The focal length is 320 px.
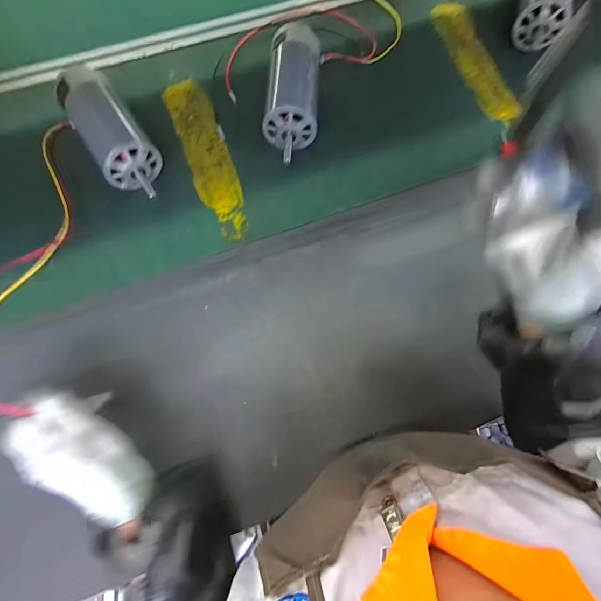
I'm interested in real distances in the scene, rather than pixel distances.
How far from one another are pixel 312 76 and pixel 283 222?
233mm

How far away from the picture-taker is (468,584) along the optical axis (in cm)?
17.9

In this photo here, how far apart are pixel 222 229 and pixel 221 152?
0.14m

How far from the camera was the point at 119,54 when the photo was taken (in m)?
0.56

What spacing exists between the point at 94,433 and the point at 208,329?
17.2 cm

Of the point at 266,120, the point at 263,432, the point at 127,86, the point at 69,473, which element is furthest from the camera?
the point at 127,86

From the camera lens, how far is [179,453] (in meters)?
0.38

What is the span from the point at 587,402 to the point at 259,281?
36.8 centimetres

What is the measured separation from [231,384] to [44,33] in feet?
2.46

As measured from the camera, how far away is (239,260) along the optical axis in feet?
1.51

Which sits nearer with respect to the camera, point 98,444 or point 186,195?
point 98,444

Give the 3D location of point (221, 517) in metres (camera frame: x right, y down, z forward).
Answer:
(-0.091, 0.248, 0.372)

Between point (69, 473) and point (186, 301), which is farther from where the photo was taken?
point (186, 301)

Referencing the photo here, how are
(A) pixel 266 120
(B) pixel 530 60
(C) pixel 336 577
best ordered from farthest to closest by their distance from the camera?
(B) pixel 530 60, (A) pixel 266 120, (C) pixel 336 577

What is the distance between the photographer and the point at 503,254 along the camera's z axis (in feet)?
0.88

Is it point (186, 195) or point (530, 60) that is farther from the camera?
point (530, 60)

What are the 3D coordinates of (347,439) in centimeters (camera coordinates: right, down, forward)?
(5.9, 17.6, 41.3)

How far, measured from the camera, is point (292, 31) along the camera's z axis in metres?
0.48

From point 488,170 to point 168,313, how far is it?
1.271ft

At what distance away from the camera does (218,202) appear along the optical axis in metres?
0.49

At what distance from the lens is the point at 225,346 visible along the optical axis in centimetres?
43.1

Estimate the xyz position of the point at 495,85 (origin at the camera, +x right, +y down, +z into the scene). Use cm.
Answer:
(34.6, -38.3, 58.1)

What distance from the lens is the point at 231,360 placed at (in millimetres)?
425
